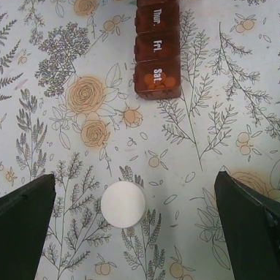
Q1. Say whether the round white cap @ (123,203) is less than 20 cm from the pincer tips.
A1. yes

